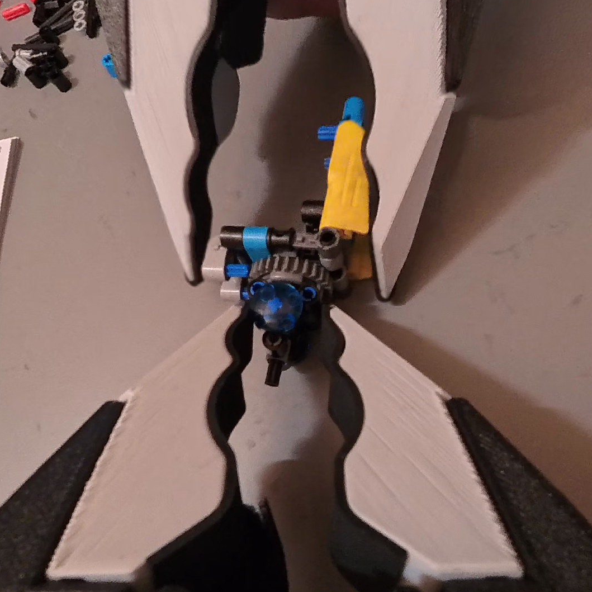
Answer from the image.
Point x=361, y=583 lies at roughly 70 mm from the camera.
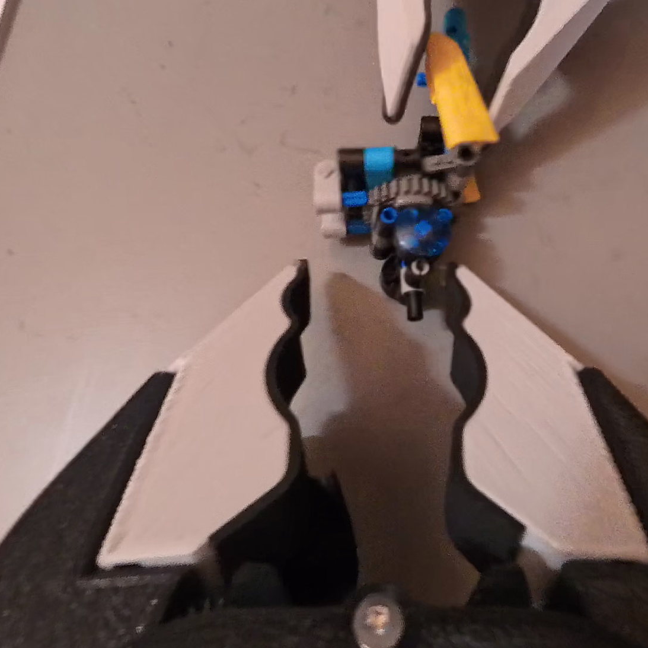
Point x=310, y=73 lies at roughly 190 mm from the camera.
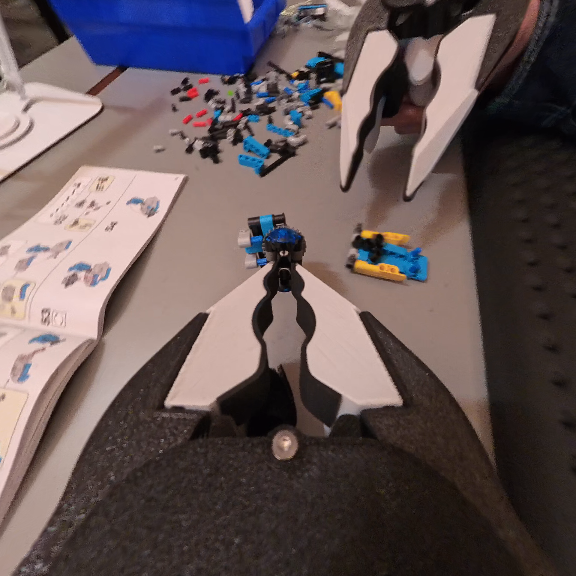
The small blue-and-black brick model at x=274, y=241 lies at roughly 132 mm from the camera.
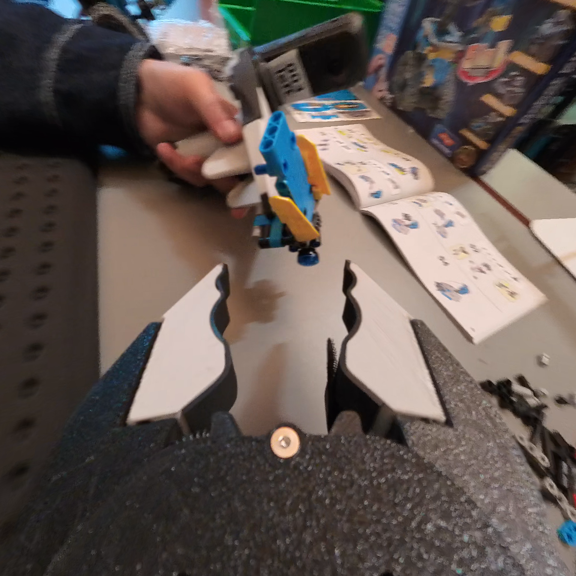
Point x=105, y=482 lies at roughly 49 mm from the camera.
